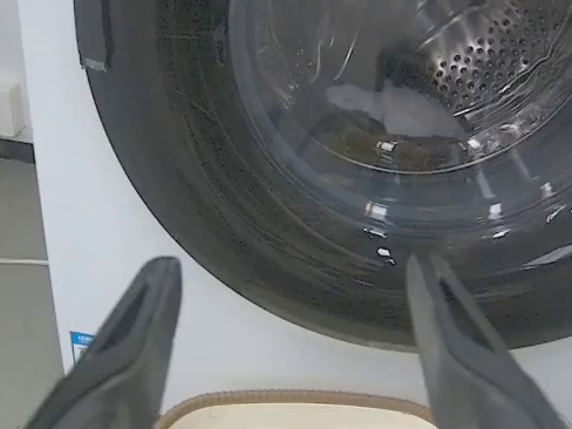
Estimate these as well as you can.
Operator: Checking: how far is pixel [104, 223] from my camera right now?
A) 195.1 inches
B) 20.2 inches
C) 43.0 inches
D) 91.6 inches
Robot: B) 20.2 inches
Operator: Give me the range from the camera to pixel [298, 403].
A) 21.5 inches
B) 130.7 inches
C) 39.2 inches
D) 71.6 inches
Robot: A) 21.5 inches
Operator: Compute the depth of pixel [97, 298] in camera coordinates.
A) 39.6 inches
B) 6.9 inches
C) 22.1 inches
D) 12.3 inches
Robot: C) 22.1 inches
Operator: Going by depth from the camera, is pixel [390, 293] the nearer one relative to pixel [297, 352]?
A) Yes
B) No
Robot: A) Yes
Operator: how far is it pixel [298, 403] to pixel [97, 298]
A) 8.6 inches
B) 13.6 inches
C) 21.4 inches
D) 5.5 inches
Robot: A) 8.6 inches
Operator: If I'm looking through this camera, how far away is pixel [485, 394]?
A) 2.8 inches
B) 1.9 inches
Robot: A) 2.8 inches
